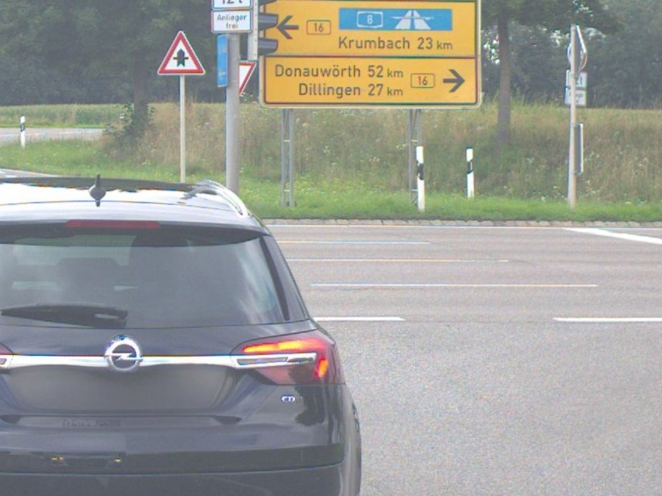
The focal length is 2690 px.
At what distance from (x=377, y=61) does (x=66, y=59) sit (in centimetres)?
3111

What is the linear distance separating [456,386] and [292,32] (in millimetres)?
22564

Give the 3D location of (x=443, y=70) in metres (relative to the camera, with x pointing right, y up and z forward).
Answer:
(1.70, 2.68, 40.71)

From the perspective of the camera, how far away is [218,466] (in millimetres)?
8392

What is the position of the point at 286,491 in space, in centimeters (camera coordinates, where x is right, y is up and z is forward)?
(-14, -76, 847)

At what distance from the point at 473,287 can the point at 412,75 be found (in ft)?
46.0

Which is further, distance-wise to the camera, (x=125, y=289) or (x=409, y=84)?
(x=409, y=84)

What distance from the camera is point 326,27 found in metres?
40.2

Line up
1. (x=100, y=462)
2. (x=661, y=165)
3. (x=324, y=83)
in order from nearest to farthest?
1. (x=100, y=462)
2. (x=324, y=83)
3. (x=661, y=165)

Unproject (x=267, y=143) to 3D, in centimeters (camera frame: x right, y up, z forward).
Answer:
(-150, 248, 6362)

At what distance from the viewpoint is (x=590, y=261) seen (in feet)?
102

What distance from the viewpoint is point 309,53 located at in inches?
1583

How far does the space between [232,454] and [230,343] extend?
13.8 inches

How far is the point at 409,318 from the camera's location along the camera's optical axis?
23.1 m

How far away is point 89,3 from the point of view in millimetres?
68517

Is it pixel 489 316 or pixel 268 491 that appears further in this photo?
pixel 489 316

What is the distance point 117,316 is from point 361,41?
3217 cm

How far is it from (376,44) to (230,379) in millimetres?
32222

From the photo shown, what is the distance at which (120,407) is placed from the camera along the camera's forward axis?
8.39 meters

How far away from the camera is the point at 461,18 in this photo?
134 ft

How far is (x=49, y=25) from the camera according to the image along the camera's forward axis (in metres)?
70.4

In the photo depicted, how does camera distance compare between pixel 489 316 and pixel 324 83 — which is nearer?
pixel 489 316

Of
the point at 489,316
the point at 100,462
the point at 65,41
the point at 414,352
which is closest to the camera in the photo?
the point at 100,462
